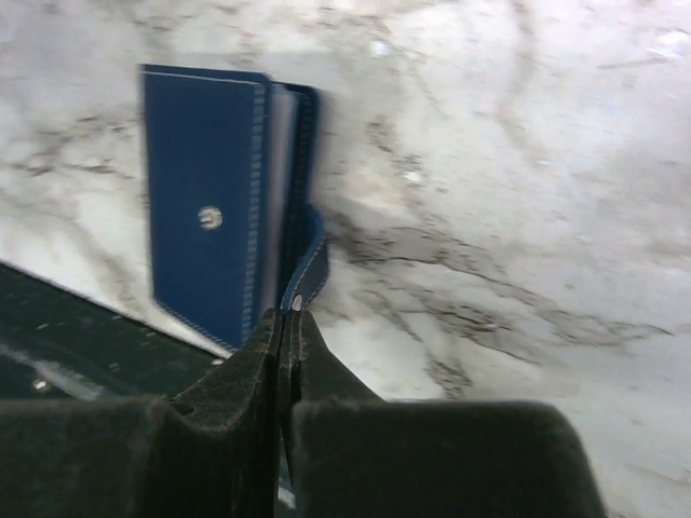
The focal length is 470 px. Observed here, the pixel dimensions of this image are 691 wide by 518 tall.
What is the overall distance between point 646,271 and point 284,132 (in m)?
0.12

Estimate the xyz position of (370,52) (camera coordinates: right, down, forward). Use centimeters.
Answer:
(0.8, -7.1, 16.2)

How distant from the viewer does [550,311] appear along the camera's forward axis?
0.556ft

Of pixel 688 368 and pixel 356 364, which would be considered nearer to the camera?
pixel 688 368

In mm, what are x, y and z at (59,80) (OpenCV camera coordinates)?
(-136, -85, 212)

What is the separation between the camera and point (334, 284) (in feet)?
0.64

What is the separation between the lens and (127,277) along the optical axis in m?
0.24

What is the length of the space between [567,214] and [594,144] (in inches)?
0.90

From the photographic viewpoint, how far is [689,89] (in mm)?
136

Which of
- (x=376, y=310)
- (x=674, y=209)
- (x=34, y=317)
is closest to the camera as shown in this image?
(x=674, y=209)

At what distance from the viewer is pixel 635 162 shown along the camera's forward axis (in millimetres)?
146

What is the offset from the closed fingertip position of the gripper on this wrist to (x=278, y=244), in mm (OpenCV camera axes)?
(-7, -25, 22)

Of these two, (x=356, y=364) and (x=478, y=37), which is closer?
(x=478, y=37)

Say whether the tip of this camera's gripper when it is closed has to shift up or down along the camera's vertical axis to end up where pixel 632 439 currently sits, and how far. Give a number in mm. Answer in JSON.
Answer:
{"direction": "down", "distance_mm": 46}

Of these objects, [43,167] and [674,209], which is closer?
[674,209]

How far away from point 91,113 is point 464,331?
0.20 metres

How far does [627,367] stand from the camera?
0.547 feet

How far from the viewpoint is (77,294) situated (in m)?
0.26

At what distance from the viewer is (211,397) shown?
0.253 feet

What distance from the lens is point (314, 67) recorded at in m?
0.17

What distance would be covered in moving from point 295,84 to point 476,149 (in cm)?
6.9

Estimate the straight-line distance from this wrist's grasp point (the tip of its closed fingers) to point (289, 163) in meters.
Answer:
0.06

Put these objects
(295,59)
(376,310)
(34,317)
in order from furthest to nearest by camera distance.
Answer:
(34,317) → (376,310) → (295,59)

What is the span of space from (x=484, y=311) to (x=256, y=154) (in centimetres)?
10.0

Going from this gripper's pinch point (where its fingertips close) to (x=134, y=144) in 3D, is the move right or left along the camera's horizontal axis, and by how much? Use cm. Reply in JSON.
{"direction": "left", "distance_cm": 7.9}

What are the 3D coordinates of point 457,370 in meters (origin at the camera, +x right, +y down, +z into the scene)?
(0.044, 0.045, 0.190)

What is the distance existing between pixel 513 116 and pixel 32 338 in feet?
1.01
